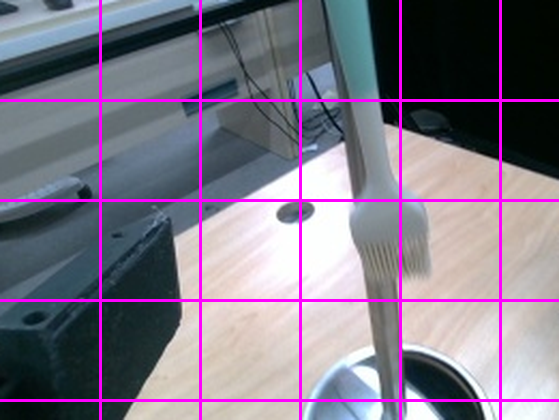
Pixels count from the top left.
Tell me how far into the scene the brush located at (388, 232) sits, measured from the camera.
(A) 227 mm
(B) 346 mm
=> (A)
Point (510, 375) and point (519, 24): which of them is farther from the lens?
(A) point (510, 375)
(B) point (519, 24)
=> (B)
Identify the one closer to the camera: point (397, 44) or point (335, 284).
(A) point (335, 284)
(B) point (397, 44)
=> (A)
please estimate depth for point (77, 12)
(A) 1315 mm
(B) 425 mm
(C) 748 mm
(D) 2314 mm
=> (A)
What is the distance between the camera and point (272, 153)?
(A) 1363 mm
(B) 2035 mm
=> (B)
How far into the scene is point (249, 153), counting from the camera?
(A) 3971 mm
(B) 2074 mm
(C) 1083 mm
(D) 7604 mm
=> (B)
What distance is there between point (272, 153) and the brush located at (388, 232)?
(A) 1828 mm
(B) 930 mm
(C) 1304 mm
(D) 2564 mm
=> (A)
